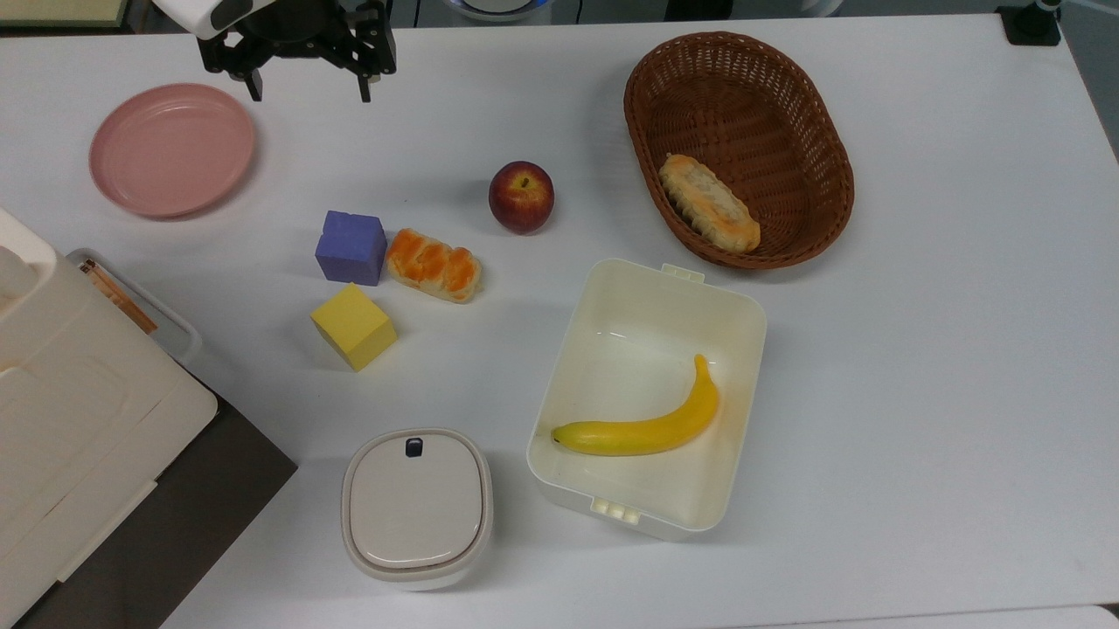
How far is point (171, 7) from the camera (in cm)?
48.3
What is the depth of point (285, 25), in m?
0.554
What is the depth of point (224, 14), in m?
0.496
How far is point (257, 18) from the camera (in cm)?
54.8
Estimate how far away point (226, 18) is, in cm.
50.0
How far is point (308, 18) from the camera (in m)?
0.557
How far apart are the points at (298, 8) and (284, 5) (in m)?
0.011
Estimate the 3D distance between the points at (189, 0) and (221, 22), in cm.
2.3
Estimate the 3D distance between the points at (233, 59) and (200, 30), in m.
0.154
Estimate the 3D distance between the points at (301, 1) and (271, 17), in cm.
2.5
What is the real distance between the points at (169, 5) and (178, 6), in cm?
0.7
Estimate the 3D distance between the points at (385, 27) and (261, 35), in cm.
10.1
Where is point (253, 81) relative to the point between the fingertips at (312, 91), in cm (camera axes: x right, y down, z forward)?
-4.0, 0.1, -3.2
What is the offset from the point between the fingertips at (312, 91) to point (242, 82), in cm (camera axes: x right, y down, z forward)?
-5.0, 0.1, -3.0
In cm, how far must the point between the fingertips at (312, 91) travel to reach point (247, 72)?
6.3
